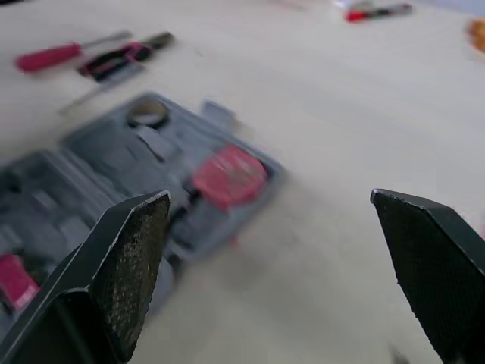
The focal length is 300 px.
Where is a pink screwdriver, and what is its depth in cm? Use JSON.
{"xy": [44, 58], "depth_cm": 41.7}
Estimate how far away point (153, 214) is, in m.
0.09
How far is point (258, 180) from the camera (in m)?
0.26
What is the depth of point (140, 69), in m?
0.43
